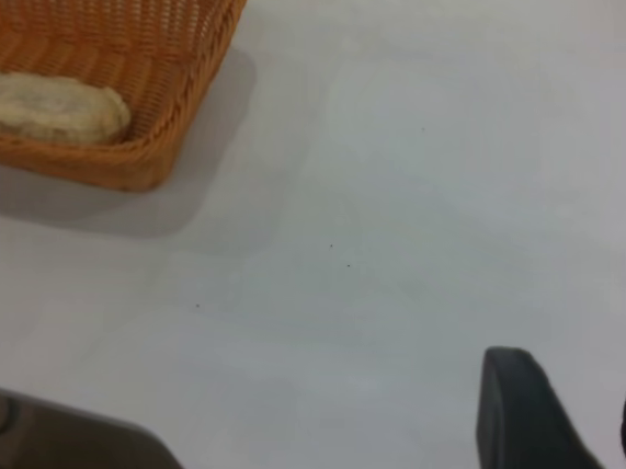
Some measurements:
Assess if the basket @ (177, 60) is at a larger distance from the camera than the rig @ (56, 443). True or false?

true

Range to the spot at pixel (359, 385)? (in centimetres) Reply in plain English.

From the lens, the spot at pixel (359, 385) is about 43.6 centimetres away.

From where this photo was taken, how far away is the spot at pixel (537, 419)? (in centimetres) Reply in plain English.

In this image, the depth of the spot at pixel (537, 419) is roughly 9.9 centimetres.

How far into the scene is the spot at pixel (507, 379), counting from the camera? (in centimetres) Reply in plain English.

In camera coordinates, the spot at pixel (507, 379) has a depth of 11.1 centimetres.

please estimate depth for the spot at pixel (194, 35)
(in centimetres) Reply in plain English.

Along the camera's viewing axis, the spot at pixel (194, 35) is 54.0 centimetres out.

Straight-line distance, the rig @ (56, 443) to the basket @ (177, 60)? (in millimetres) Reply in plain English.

The vector from the rig @ (56, 443) to the basket @ (177, 60) has a length of 308 millimetres.

